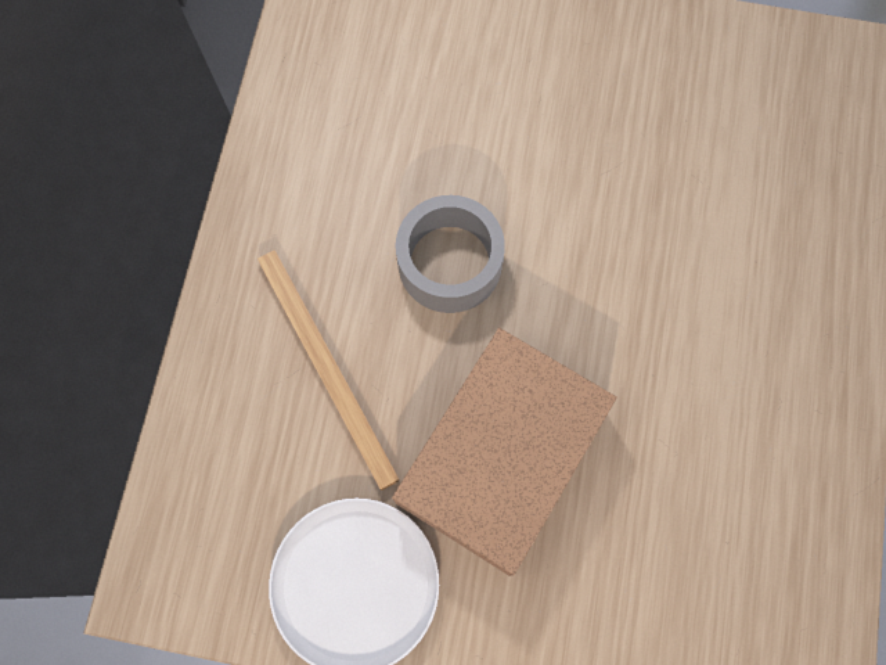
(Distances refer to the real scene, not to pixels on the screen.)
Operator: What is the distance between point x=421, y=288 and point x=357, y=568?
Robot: approximately 253 mm
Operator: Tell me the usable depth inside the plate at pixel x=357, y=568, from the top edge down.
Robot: approximately 15 mm
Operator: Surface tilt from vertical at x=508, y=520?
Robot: approximately 90°
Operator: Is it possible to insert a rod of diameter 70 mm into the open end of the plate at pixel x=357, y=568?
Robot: yep
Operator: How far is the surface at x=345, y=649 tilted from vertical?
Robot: approximately 90°
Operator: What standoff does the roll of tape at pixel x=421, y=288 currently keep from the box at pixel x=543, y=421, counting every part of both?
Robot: approximately 42 mm
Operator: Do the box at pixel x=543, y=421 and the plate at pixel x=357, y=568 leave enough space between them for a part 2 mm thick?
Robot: yep
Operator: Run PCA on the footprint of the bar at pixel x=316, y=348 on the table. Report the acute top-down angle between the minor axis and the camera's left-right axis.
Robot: approximately 28°
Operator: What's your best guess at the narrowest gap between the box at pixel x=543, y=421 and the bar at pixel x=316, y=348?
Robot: approximately 8 mm
